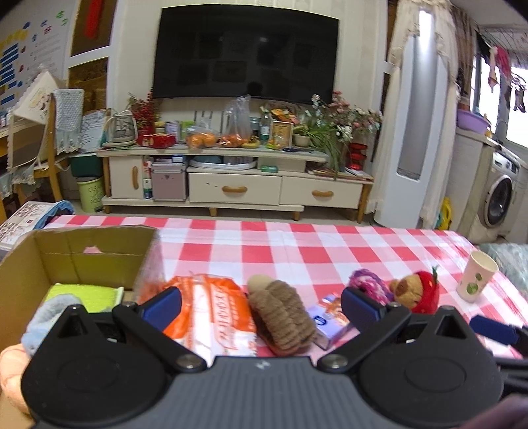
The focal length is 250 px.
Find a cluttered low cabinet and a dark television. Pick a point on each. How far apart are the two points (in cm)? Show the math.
Cluttered low cabinet: at (231, 188), depth ≈ 129.9 cm
Dark television: at (247, 53), depth ≈ 115.4 cm
Gap across the image ≈ 80.6 cm
Depth gap = 129.9 − 115.4 = 14.5 cm
Straight-line distance = √(gap across the image² + depth gap²) = √(80.6² + 14.5²) = 81.9 cm
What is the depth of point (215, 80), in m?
1.222
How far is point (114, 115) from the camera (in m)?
1.154
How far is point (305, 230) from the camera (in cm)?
49.3
